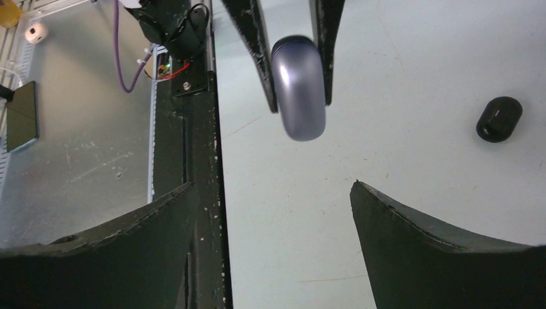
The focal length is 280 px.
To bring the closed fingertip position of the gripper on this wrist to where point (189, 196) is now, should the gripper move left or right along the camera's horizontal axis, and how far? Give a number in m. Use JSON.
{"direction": "left", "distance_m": 0.040}

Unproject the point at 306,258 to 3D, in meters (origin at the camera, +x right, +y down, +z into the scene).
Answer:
(0.043, 0.140, 0.377)

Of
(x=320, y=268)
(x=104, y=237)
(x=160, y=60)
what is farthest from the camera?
(x=160, y=60)

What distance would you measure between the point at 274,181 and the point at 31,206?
47.0cm

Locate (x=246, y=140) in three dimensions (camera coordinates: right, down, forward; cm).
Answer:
(-4.7, -2.5, 45.5)

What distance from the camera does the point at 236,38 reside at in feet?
1.737

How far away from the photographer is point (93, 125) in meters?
0.543

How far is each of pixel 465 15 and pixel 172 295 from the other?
0.544 meters

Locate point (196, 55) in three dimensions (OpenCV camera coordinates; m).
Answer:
(-0.150, -0.192, 0.527)

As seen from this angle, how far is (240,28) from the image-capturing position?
144 mm

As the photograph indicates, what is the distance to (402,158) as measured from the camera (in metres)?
0.387

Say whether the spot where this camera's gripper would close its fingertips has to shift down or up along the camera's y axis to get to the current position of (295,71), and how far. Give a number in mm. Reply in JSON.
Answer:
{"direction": "up", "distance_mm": 60}

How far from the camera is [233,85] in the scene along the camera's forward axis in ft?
1.629

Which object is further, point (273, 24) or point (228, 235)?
point (273, 24)

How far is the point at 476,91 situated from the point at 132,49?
637 millimetres

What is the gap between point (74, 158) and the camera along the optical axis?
0.528 m

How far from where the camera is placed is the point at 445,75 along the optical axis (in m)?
0.410

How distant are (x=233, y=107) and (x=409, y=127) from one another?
283 millimetres

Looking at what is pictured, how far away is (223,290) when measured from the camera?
0.387 m

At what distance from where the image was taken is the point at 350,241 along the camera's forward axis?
37.0 centimetres

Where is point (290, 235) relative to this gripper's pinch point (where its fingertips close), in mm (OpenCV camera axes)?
(21, 96, 242)

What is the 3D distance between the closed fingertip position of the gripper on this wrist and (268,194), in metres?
0.272

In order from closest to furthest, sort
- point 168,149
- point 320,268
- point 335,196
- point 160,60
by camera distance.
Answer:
1. point 320,268
2. point 335,196
3. point 168,149
4. point 160,60

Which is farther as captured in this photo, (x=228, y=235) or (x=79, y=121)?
(x=79, y=121)

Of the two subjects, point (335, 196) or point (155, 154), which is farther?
point (155, 154)

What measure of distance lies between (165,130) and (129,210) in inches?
5.90

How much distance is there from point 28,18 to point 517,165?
3.562 feet
